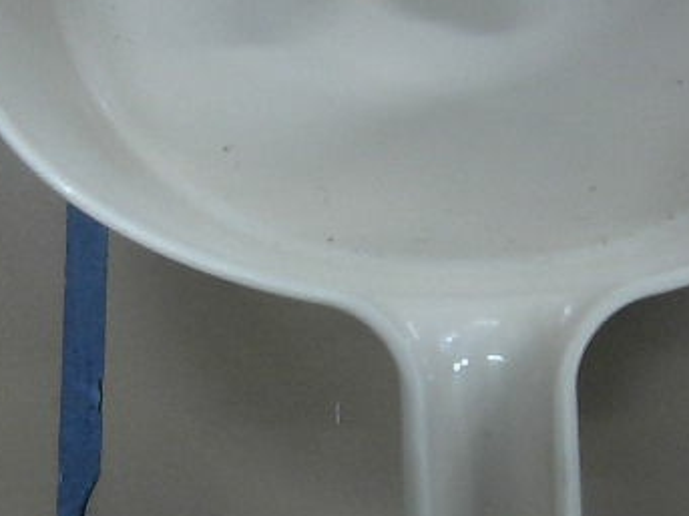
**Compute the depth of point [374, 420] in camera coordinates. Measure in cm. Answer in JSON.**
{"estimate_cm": 21.8}

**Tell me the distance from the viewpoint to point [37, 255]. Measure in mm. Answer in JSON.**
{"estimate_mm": 234}

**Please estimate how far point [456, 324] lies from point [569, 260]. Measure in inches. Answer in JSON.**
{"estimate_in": 2.2}

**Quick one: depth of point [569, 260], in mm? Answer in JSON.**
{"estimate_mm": 203}

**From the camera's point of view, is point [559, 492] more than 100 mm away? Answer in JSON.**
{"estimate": true}

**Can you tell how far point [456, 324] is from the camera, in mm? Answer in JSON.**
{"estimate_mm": 157}

